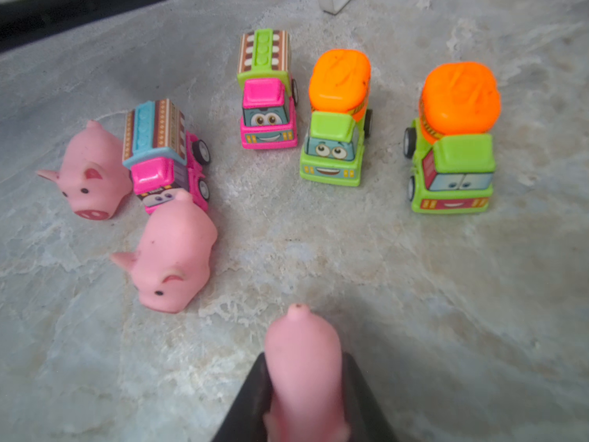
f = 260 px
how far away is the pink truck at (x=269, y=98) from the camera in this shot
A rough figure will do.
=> Depth: 0.12 m.
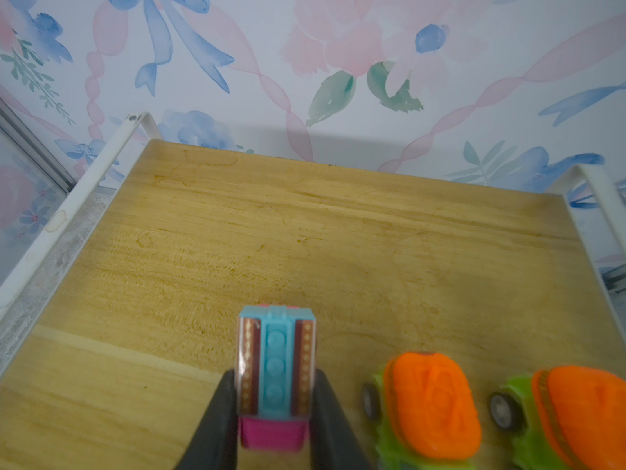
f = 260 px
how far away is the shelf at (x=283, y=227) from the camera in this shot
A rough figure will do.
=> Depth: 0.16 m.
